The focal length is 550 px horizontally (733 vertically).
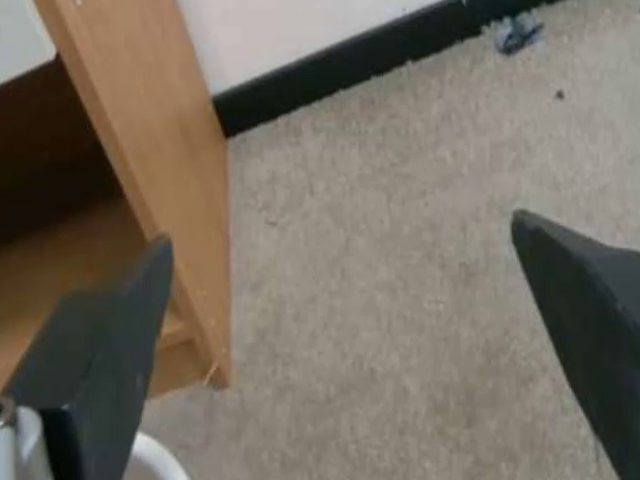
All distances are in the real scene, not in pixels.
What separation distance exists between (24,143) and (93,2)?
0.367 m

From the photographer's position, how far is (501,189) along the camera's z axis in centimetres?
57.8

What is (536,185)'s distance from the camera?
570 millimetres

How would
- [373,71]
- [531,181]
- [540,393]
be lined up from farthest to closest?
[373,71]
[531,181]
[540,393]

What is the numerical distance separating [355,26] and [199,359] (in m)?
0.464

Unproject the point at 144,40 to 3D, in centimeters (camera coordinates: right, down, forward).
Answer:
(-17.6, -15.1, 53.7)

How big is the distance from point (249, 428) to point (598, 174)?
1.294ft

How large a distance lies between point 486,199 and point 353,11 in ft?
1.095

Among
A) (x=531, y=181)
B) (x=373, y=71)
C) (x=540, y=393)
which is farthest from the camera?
(x=373, y=71)

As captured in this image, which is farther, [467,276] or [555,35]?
[555,35]

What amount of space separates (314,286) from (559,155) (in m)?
0.283

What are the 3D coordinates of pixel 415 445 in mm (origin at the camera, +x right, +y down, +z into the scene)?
(74, 120, 439)

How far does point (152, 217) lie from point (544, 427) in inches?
13.05

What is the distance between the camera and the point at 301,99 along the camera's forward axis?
0.789 meters

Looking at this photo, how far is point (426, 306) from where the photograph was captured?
1.676ft

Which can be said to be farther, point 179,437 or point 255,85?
point 255,85

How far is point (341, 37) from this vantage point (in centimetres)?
80.7

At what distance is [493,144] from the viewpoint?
623 millimetres

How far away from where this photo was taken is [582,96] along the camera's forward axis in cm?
63.7

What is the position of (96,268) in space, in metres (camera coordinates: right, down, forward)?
(-0.231, 0.022, 0.561)

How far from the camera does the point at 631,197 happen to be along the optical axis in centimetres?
54.2

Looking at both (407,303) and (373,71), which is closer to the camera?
(407,303)

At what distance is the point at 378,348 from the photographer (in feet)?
1.632
